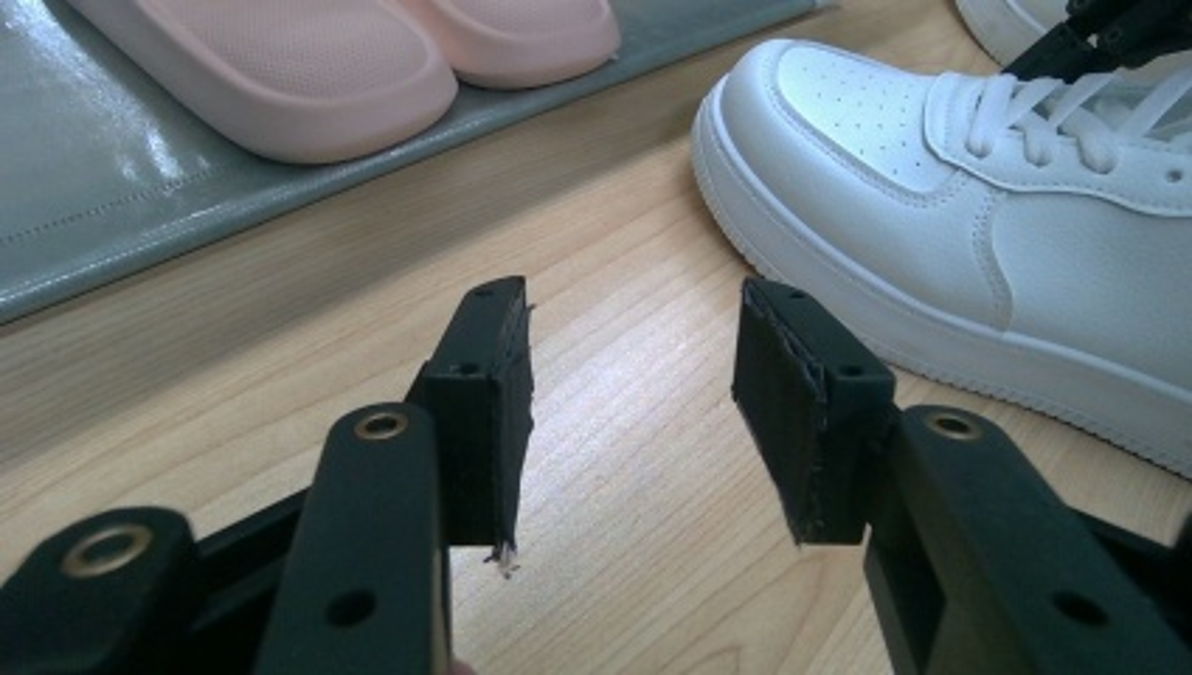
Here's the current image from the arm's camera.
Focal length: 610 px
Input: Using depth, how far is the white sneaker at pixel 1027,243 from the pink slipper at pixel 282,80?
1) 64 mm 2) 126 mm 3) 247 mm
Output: 3
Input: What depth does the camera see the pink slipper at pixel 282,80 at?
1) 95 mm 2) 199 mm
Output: 2
